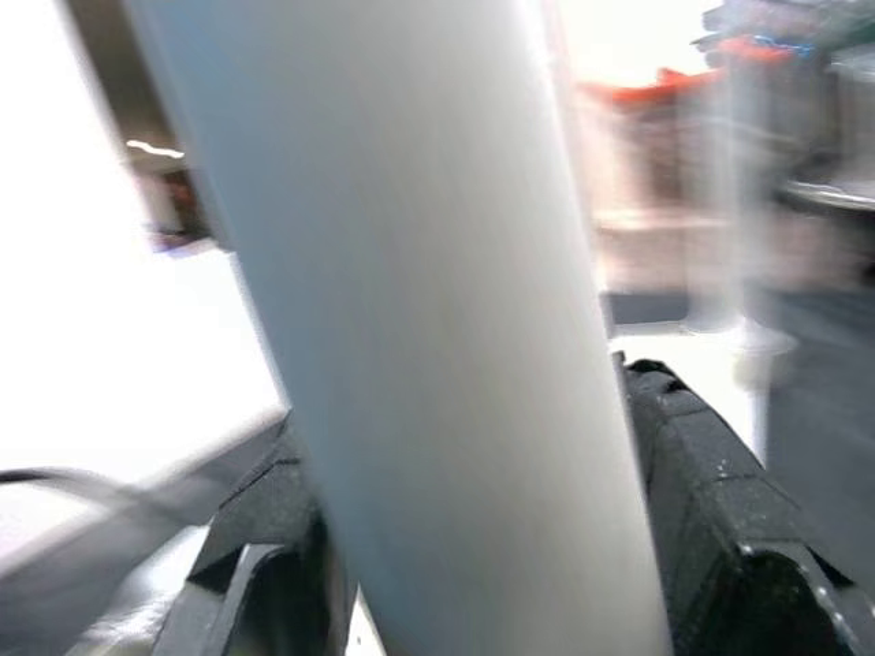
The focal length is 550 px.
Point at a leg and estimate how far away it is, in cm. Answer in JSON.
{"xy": [424, 340], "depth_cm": 5.2}
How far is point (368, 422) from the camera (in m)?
0.055
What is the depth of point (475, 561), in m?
0.055
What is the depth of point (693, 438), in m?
0.070
